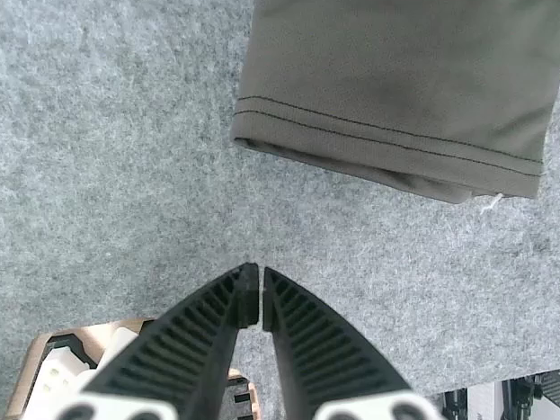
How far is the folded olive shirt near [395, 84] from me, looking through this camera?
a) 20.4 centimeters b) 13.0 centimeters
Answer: a
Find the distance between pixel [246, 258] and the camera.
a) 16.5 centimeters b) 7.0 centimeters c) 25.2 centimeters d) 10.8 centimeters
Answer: c
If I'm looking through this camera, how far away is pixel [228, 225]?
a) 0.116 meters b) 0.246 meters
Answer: b
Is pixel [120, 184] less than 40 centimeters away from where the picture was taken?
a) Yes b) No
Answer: a
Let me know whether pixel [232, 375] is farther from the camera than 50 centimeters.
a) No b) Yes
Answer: a
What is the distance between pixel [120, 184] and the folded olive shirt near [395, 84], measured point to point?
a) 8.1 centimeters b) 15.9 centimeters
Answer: b
